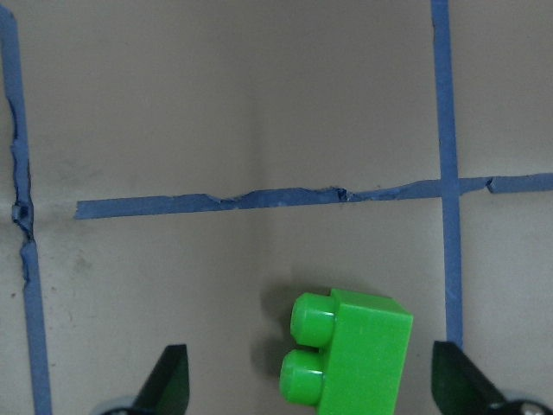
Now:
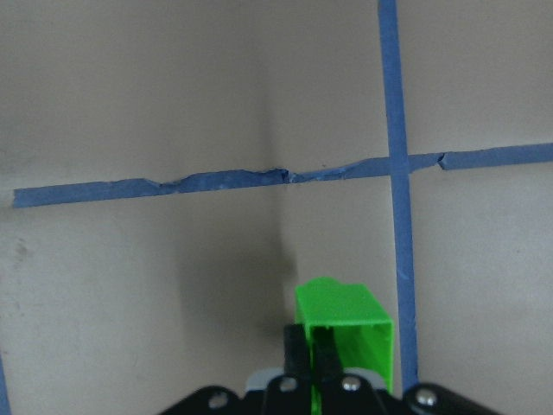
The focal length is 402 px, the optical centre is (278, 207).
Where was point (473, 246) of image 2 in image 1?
[518, 268]
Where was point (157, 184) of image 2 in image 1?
[218, 200]
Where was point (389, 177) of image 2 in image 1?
[440, 199]
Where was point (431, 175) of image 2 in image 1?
[480, 197]
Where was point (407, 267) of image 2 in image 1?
[456, 287]
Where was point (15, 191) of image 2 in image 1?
[78, 203]
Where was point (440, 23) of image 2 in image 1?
[489, 57]
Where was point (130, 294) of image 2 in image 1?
[184, 308]
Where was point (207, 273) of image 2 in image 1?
[262, 288]
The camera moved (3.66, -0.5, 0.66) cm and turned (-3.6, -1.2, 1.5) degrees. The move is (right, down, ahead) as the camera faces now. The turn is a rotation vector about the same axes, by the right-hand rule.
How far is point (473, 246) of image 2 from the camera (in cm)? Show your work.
Same point in image 1: (518, 268)
Lens distortion: small
With the camera's turn undone = (518, 268) rotated by (3.6, 1.2, -1.5) degrees = (529, 237)
Parallax in x = 529 - 473 = 56 px
Pixels from centre = 529 - 278 = 251 px
Depth = (focal length · move right - pixels from centre · move ahead) / parallax = (402 · 3.66 - 251 · 0.66) / 56 = (1471.32 - 165.66) / 56 = 1305.66 / 56 = 23.3 cm
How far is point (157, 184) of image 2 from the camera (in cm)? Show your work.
Same point in image 1: (218, 200)
Lens distortion: small
With the camera's turn undone = (218, 200) rotated by (3.6, 1.2, -1.5) degrees = (226, 176)
Parallax in x = 226 - 157 = 69 px
Pixels from centre = 226 - 278 = -52 px
Depth = (focal length · move right - pixels from centre · move ahead) / parallax = (402 · 3.66 - (-52) · 0.66) / 69 = (1471.32 - (-34.32)) / 69 = 1505.64 / 69 = 21.8 cm
